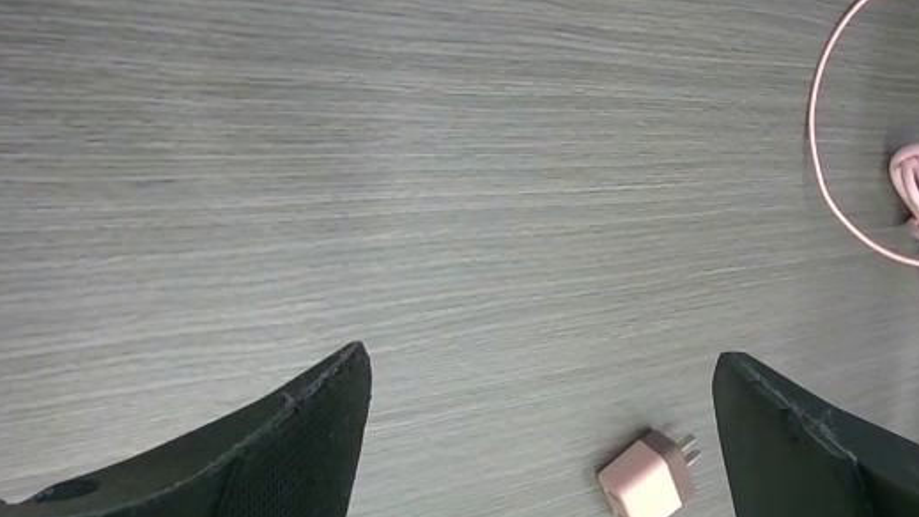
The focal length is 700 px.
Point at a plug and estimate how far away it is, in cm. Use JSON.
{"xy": [645, 484], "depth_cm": 37.8}
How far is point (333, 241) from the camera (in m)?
0.285
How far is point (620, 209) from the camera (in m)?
0.359
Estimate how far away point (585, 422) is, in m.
0.379
